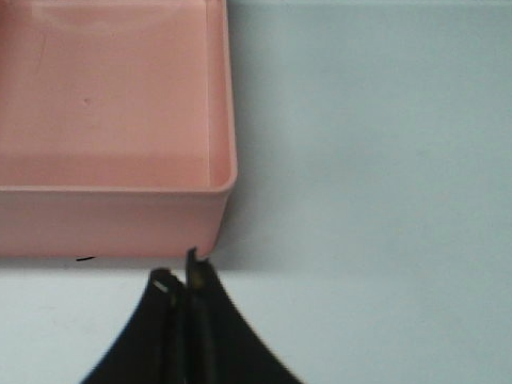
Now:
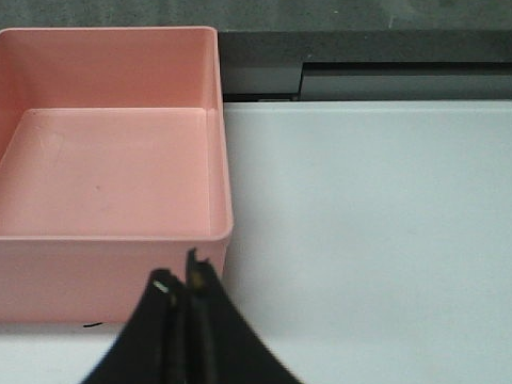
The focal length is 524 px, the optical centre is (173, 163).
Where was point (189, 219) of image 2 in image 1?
[186, 137]
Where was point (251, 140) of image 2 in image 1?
[256, 39]
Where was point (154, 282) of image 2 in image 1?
on the gripper
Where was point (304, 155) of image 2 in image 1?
[315, 58]
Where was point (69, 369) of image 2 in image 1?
[64, 306]
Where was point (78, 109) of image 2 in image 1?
out of view
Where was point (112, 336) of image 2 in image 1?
[107, 270]
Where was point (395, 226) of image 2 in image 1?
[408, 146]
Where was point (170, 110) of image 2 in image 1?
[165, 0]
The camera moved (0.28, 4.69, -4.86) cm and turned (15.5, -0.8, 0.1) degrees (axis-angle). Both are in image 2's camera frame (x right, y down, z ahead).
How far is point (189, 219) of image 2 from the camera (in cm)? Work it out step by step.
Same point in image 1: (186, 137)
Lens distortion: small
Without the rotation = (186, 137) rotated by (-15.5, 0.8, -0.1) degrees = (194, 281)
Disparity in y = 281 - 219 = 62 px
Pixels from centre = 281 - 163 = 118 px
Depth = (focal length * move down - pixels from centre * move ahead) / disparity = (524 * 4.69 - 118 * (-4.86)) / 62 = (2457.56 - (-573.48)) / 62 = 3031.04 / 62 = 48.9 cm
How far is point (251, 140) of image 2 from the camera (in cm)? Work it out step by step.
Same point in image 1: (256, 39)
Lens distortion: small
Without the rotation = (256, 39) rotated by (-15.5, 0.8, -0.1) degrees = (261, 183)
Disparity in y = 183 - 140 = 43 px
Pixels from centre = 183 - 163 = 20 px
Depth = (focal length * move down - pixels from centre * move ahead) / disparity = (524 * 4.69 - 20 * (-4.86)) / 43 = (2457.56 - (-97.2)) / 43 = 2554.76 / 43 = 59.4 cm
